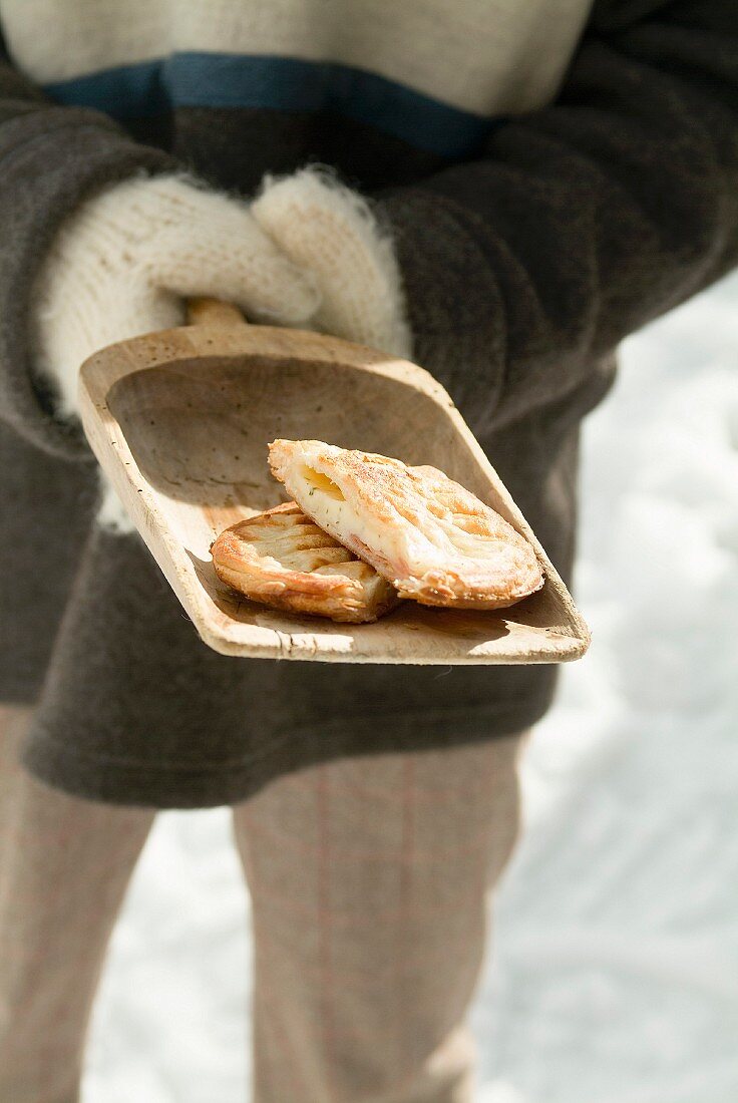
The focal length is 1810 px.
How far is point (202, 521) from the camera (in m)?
0.82
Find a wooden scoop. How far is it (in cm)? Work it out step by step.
Location: (221, 480)
Endpoints: (92, 356), (579, 657)
Apparent span = √((579 − 92)² + (657 − 356)²) = 573 px
Physical span ≈ 26.5 cm
Depth = focal length × physical span / apparent span = 1810 × 26.5 / 573 = 83.7 cm
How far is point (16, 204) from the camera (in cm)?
88.1
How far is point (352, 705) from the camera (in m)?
1.05
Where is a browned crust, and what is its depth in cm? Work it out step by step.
Location: (421, 510)
Endpoints: (274, 442), (531, 593)
Apparent span = √((531 − 274)² + (593 − 442)²) = 298 px
Physical span ≈ 12.8 cm
Depth = focal length × physical span / apparent span = 1810 × 12.8 / 298 = 77.7 cm
